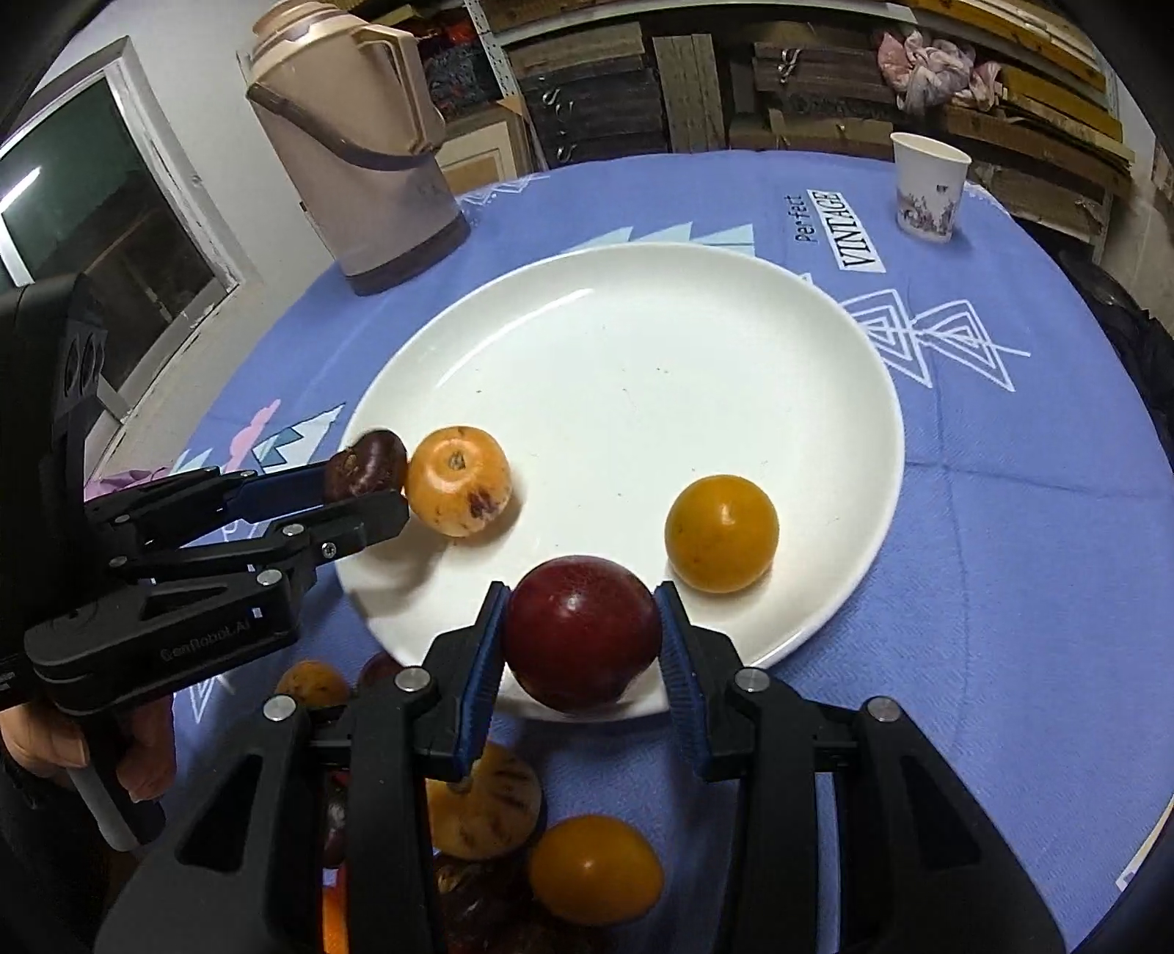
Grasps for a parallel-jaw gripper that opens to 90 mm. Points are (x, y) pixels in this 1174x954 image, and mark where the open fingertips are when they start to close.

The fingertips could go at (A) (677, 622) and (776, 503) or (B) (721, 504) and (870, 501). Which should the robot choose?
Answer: A

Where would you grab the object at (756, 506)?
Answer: [[637, 550], [806, 552]]

